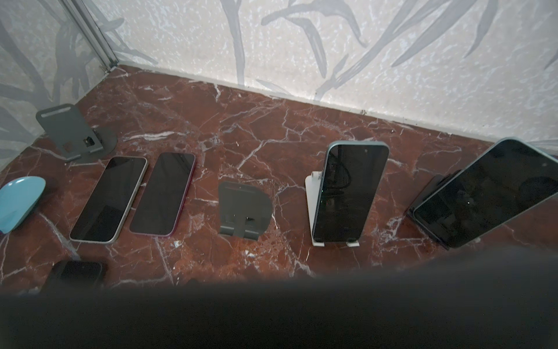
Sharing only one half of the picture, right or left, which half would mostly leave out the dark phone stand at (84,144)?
right
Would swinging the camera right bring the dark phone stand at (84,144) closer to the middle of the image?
no
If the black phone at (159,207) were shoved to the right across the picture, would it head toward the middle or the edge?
the middle
